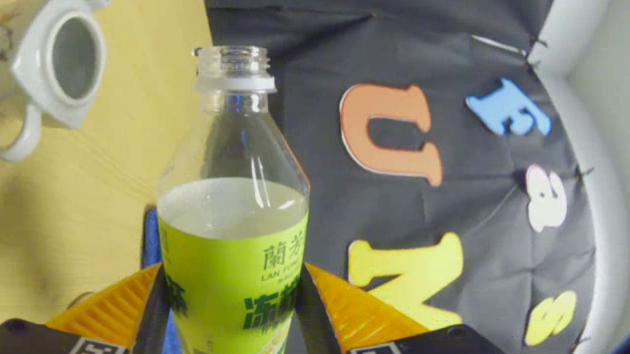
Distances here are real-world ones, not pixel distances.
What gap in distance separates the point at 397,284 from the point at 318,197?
0.298 metres

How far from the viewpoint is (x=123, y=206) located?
1.158 ft

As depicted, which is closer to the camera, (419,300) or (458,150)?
(419,300)

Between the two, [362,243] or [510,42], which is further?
[510,42]

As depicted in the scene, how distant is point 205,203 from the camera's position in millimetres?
105

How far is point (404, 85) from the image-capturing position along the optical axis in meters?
0.953

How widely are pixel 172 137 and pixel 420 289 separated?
2.170ft

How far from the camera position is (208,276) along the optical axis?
0.108 meters

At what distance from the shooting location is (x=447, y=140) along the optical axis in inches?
36.12

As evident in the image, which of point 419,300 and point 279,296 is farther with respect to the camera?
point 419,300

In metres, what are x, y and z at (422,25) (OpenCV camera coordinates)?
(0.450, -0.626, 1.071)

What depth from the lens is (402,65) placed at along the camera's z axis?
98.3 cm

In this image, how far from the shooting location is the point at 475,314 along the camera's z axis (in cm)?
70.4

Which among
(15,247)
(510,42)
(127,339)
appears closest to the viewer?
(127,339)

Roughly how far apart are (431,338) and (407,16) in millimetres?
1221

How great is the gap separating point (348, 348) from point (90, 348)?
0.245 ft

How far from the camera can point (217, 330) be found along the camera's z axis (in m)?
0.119

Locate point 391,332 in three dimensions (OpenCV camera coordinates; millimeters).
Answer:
(29, 60, 96)

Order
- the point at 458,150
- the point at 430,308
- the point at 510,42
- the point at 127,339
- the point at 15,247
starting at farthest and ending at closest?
1. the point at 510,42
2. the point at 458,150
3. the point at 430,308
4. the point at 15,247
5. the point at 127,339

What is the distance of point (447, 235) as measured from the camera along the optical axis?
77.7cm

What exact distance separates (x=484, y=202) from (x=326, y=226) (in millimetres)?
501

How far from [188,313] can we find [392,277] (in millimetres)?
647

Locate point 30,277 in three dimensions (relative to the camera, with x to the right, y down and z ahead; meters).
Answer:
(-0.206, 0.103, 0.165)
